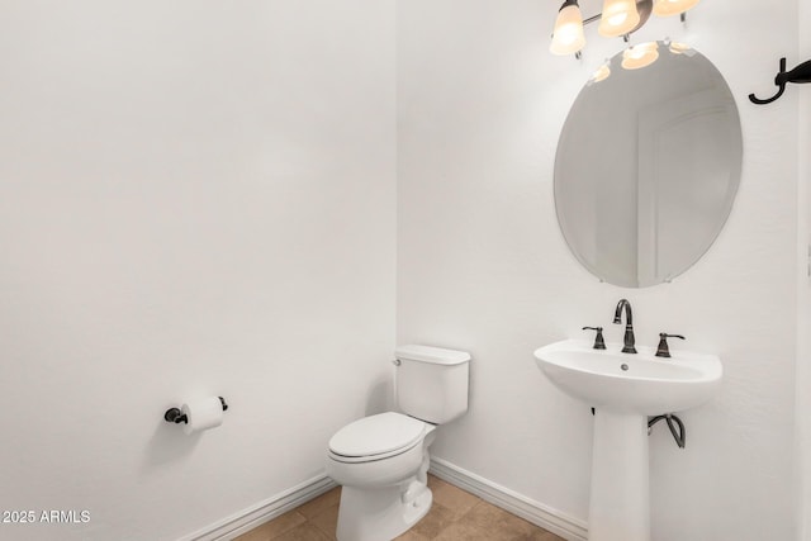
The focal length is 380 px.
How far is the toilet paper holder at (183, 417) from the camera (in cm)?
137.2
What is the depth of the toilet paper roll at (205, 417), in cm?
137.0
